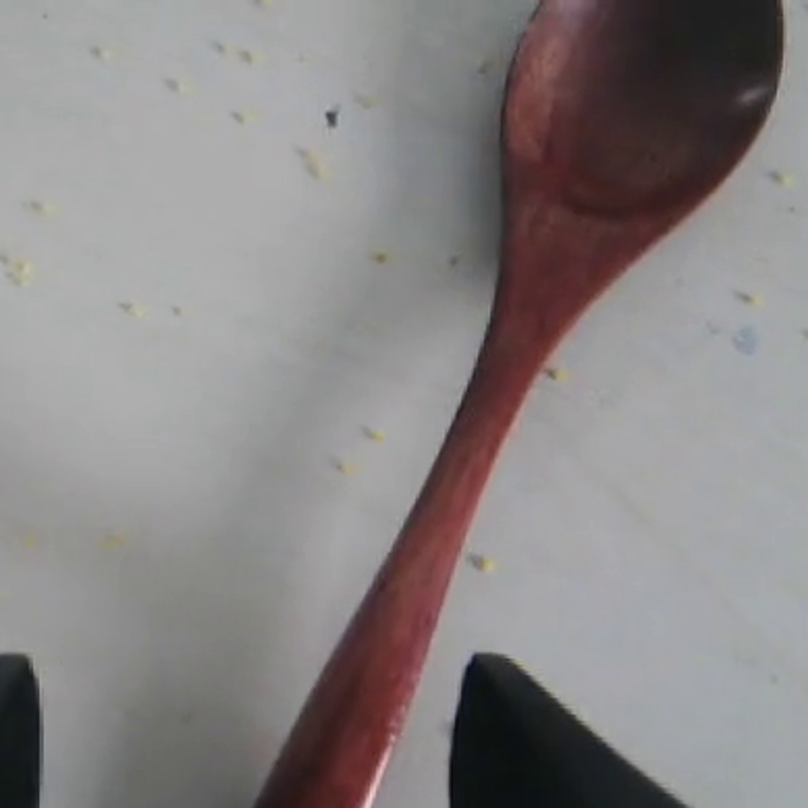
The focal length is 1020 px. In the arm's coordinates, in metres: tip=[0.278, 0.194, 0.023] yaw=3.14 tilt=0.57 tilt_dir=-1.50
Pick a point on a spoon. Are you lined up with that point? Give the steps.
Spoon: at (636, 98)
Where the gripper would land: (256, 716)
Offset right in the image ≈ 0.059 m
Offset up in the image ≈ 0.097 m
Image right, in the arm's axes = (cos(yaw), sin(yaw)) = (cos(3.14), sin(3.14)) = (-1.000, 0.002)
Image up, in the arm's axes = (-sin(yaw), cos(yaw)) = (-0.002, -1.000)
Move = offset right × image right + offset up × image up = 0.059 × (-1.000, 0.002) + 0.097 × (-0.002, -1.000) = (-0.059, -0.097) m
Goal = tip + move = (0.278, 0.194) + (-0.059, -0.097) = (0.219, 0.097) m
Distance to move = √((-0.059)² + (-0.097)²) = 0.114 m
Lined up (within 0.02 m)? 0.114 ≥ 0.02, so no
